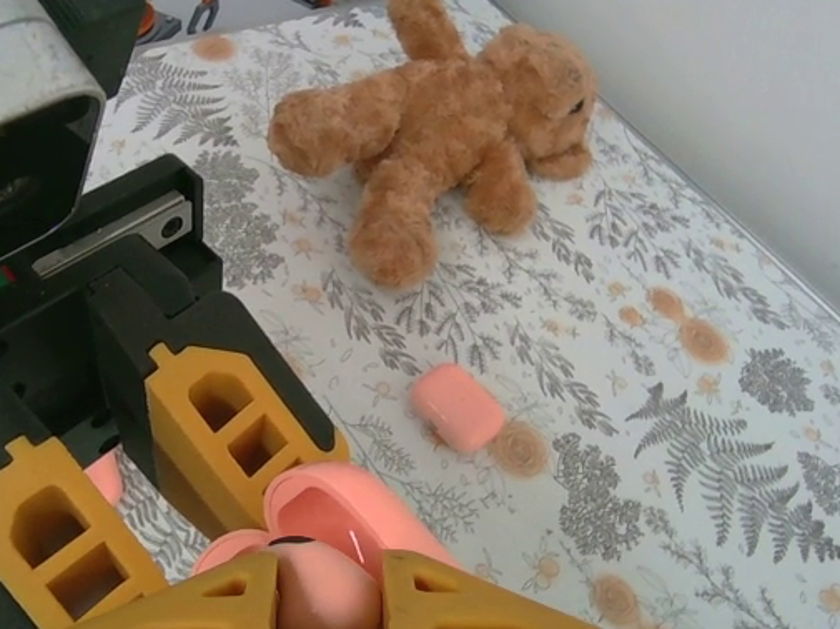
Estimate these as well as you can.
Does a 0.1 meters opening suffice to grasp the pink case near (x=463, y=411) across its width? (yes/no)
yes
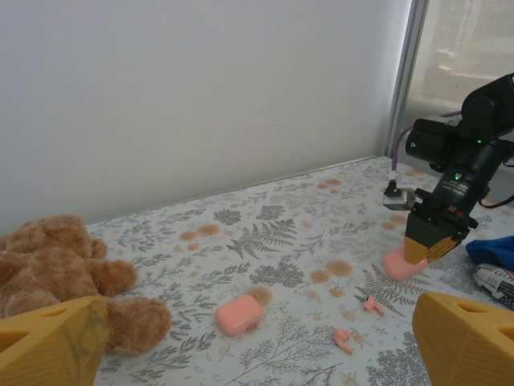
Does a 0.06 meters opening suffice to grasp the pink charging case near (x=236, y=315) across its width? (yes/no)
yes
